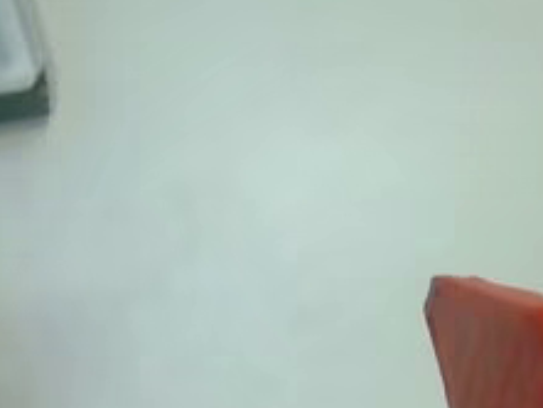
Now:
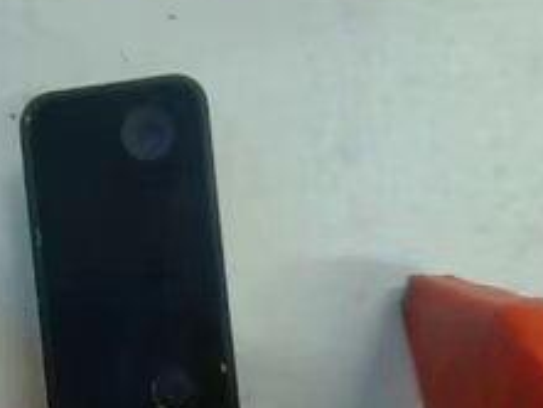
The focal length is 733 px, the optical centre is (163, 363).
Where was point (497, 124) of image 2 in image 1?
[97, 250]
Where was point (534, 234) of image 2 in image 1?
[123, 302]
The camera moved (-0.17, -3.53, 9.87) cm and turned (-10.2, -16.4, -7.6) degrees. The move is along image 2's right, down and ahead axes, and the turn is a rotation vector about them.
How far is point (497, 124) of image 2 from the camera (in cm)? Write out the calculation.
Match in image 1: (97, 250)
Lens distortion: small
With the camera's turn undone = (97, 250) rotated by (10.2, 16.4, 7.6) degrees = (337, 113)
Shift in x = 337 − 497 = -160 px
Pixels from centre = 337 − 163 = 174 px
Depth = (focal length × move right − pixels from centre × move ahead) / shift = (733 × (-0.17) − 174 × 9.87) / (-160) = (-124.61 − 1717.38) / (-160) = -1841.99 / (-160) = 11.5 cm
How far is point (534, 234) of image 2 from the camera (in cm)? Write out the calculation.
Match in image 1: (123, 302)
Lens distortion: small
With the camera's turn undone = (123, 302) rotated by (10.2, 16.4, 7.6) degrees = (356, 172)
Shift in x = 356 − 534 = -178 px
Pixels from centre = 356 − 163 = 193 px
Depth = (focal length × move right − pixels from centre × move ahead) / shift = (733 × (-0.17) − 193 × 9.87) / (-178) = (-124.61 − 1904.91) / (-178) = -2029.52 / (-178) = 11.4 cm
